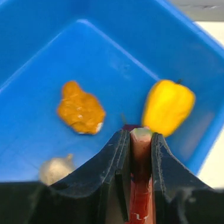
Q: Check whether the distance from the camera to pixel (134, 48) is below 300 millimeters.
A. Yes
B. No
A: B. No
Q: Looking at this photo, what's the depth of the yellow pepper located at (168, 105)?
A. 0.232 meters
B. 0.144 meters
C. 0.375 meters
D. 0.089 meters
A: C. 0.375 meters
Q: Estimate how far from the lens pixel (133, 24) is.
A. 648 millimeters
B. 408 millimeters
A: B. 408 millimeters
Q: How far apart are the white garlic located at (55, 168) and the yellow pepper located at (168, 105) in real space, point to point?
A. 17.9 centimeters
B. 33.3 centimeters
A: A. 17.9 centimeters
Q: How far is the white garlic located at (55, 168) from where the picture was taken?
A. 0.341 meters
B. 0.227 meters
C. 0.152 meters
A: A. 0.341 meters
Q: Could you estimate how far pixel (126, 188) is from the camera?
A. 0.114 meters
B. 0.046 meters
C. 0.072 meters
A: A. 0.114 meters
